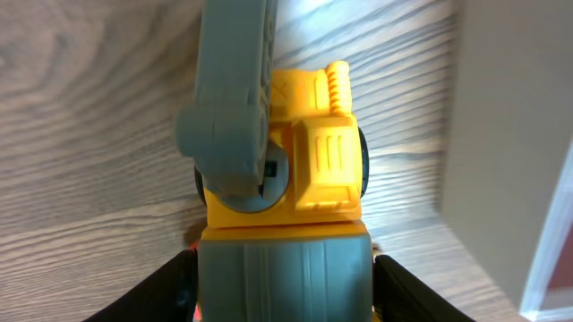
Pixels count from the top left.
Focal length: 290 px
Check which of pixel x=333, y=214 and pixel x=550, y=212 is farther from the camera.
Answer:
Pixel x=550, y=212
Check which of pixel x=525, y=159 and pixel x=22, y=139 is farther from the camera.
Answer:
Pixel x=22, y=139
Check which of pixel x=464, y=93 and pixel x=132, y=253 is farther from the camera.
Answer:
Pixel x=132, y=253
Determine whether pixel x=317, y=61 is positioned at a distance of less than 99mm from the camera.
Answer:
No
